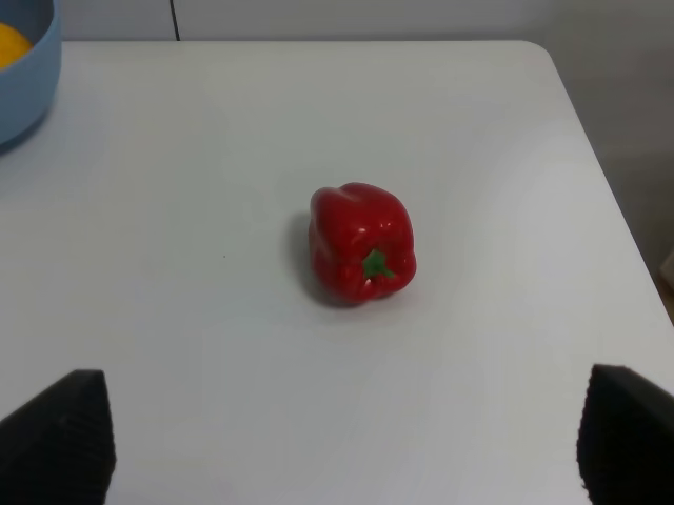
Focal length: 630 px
Query: the spot at pixel (531, 307) further than 80cm from cam
Write 1 for yes and 0 for no.
Result: 0
Query: Check whether the distance from the camera to the spot at pixel (521, 32) exceeds 50cm. Write 1 for yes and 0 for no.
Result: 1
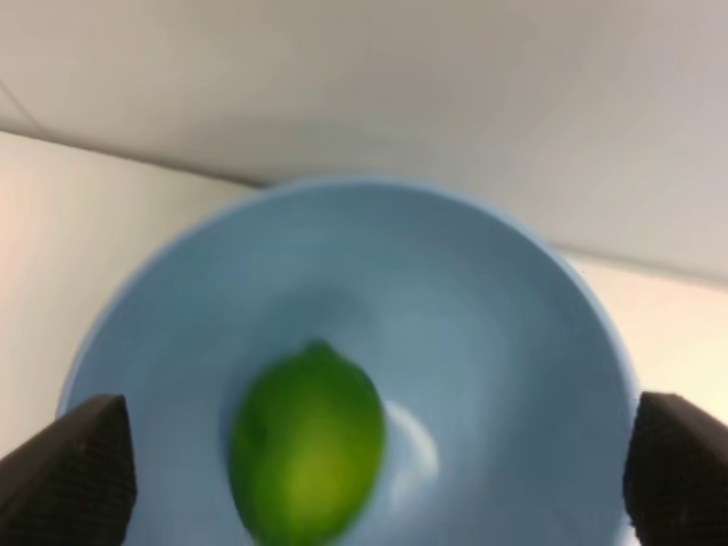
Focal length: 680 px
Query: the spot at pixel (49, 350) further than 80cm from cam
Write 1 for yes and 0 for no.
Result: 0
Query: Check whether the distance from the camera to the spot at pixel (458, 445) exceeds 60cm. Write 1 for yes and 0 for no.
Result: 0
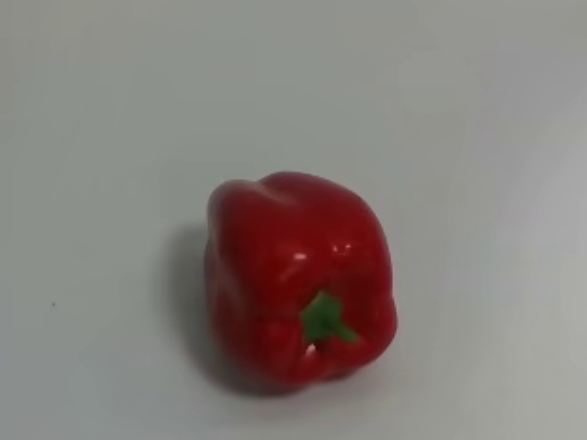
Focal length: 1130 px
Query: the spot at pixel (219, 422) further than 33cm from cam
Write 1 for yes and 0 for no.
Result: 1
Query: Check whether the distance from the camera to the spot at pixel (561, 146) exceeds 40cm. Write 1 for yes and 0 for no.
Result: 1
